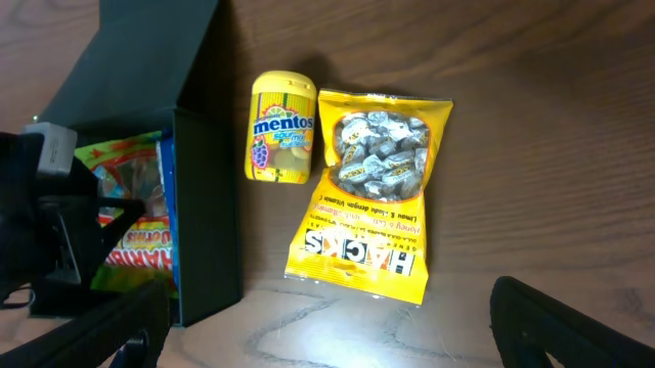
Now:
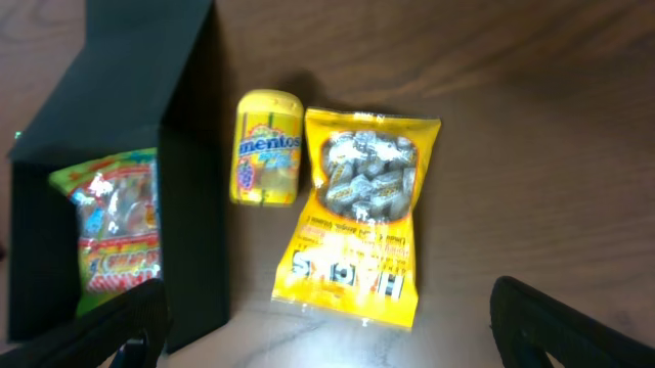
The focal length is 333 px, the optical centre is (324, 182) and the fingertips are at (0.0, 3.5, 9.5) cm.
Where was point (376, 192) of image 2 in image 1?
[387, 172]
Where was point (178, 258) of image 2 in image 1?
[192, 239]
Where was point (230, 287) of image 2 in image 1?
[243, 267]
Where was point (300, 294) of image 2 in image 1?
[312, 272]
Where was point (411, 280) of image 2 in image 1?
[422, 258]
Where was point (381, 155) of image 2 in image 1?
[393, 136]
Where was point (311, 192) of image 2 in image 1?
[324, 172]
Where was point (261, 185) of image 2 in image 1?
[275, 165]
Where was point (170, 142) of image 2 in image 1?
[186, 123]
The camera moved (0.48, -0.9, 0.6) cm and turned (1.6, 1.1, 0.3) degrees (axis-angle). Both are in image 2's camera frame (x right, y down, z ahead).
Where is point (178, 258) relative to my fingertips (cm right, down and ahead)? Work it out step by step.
Same point in image 1: (192, 239)
Lens distortion: small
With the camera's turn undone = (192, 239) rotated by (-1.6, -1.1, -0.3) degrees = (184, 250)
Parallax in y = 250 - 258 = -8 px, too small to triangulate
Depth ~ 27.5 cm
Right of the camera = (x - centre x) * depth / focal length = (178 - 324) * 27.5 / 333 = -12.1 cm
Down from the camera = (y - centre y) * depth / focal length = (258 - 182) * 27.5 / 333 = 6.3 cm
From the fingertips = (right, down, depth) - fingertips = (-12.1, 6.3, 27.5) - (0.0, 3.5, 9.5) = (-12.1, 2.8, 18.0) cm
Between the fingers? no
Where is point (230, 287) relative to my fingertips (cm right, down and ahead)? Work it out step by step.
Same point in image 1: (243, 267)
Lens distortion: small, but the parallax is too slight for a reliable depth
Depth ~ 32.9 cm
Right of the camera = (x - centre x) * depth / focal length = (230 - 324) * 32.9 / 333 = -9.3 cm
Down from the camera = (y - centre y) * depth / focal length = (287 - 182) * 32.9 / 333 = 10.4 cm
From the fingertips = (right, down, depth) - fingertips = (-9.3, 10.4, 32.9) - (0.0, 3.5, 9.5) = (-9.3, 6.9, 23.4) cm
Between the fingers? no
